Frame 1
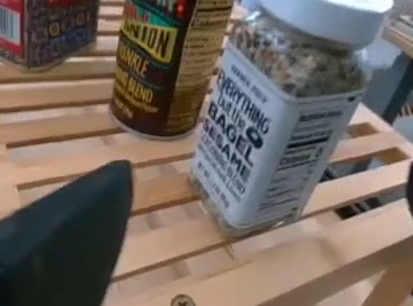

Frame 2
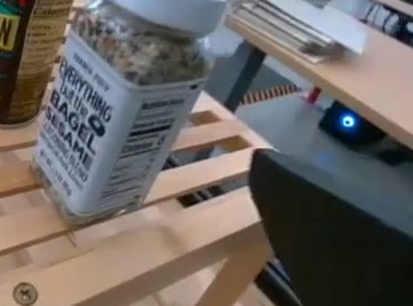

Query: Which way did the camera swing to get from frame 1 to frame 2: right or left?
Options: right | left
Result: right
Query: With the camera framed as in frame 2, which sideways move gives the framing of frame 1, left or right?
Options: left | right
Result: left
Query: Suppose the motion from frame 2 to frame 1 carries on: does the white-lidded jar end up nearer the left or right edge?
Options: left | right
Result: right
